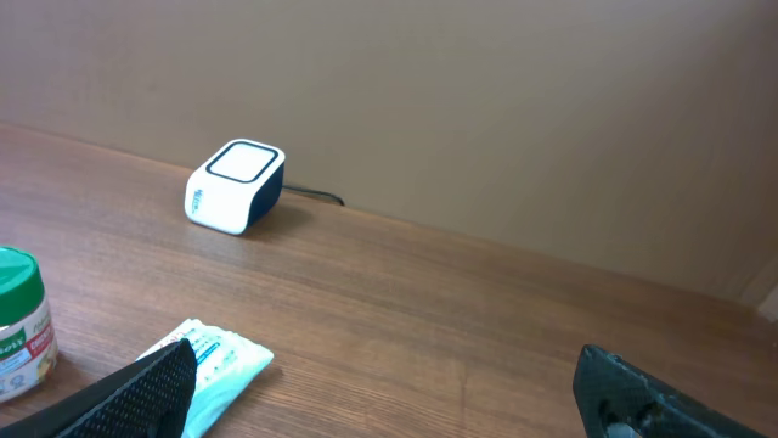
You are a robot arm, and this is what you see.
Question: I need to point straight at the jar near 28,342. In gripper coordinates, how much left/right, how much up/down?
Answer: left: 223 millimetres, then down: 101 millimetres

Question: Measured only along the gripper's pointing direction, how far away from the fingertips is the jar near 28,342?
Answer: around 116 millimetres

